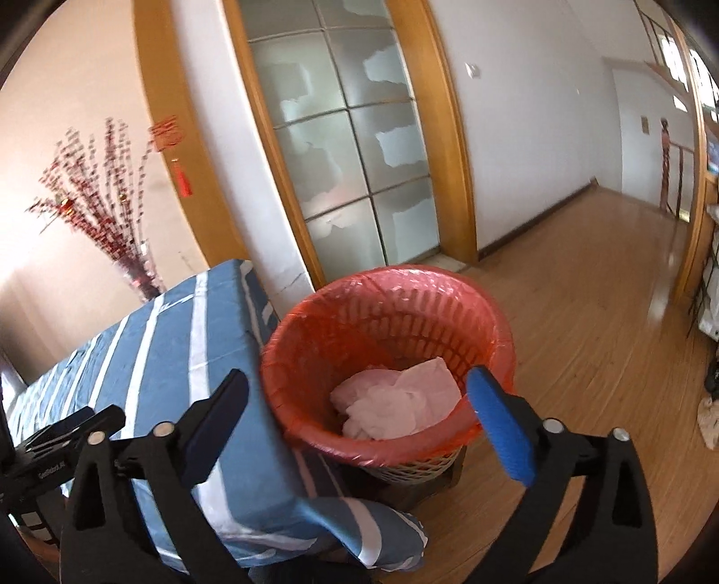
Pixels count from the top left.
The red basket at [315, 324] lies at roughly 38 centimeters from the camera.
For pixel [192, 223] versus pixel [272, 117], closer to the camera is pixel [192, 223].
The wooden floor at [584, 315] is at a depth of 107 centimeters.
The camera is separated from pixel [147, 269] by 59 centimeters.
